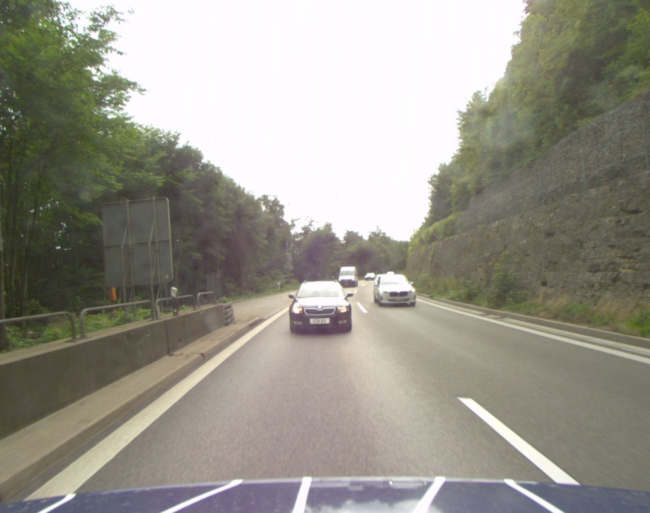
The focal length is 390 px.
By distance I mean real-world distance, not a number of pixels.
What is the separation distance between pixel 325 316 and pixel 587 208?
27.8 ft

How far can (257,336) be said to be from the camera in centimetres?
1118

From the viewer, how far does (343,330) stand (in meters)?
12.0

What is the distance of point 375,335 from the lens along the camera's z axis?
10.9 metres

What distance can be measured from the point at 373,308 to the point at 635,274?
11.0m

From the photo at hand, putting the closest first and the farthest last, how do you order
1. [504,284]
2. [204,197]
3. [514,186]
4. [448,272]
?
1. [504,284]
2. [514,186]
3. [448,272]
4. [204,197]

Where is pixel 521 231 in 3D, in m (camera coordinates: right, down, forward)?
(7.79, -0.96, 16.31)

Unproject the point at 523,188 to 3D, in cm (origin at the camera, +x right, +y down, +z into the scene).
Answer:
(908, -310, 1894)

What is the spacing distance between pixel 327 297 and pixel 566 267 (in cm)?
744

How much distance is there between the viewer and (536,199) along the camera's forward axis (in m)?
17.0

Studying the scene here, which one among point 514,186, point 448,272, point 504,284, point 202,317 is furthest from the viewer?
point 448,272

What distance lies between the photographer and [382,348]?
29.5ft

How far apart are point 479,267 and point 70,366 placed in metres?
18.7

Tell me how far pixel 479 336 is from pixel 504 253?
819 cm

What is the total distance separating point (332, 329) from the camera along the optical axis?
40.2 ft

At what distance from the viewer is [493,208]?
22.3 metres

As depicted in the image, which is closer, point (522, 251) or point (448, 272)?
point (522, 251)

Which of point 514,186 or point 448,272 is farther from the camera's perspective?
point 448,272

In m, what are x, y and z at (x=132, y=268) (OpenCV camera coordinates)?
(-5.69, 0.36, 11.30)

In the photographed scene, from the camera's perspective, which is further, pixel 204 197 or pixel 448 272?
pixel 204 197

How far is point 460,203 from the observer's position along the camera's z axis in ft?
99.8

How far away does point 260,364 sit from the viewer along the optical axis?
748 cm

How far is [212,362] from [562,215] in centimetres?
1218
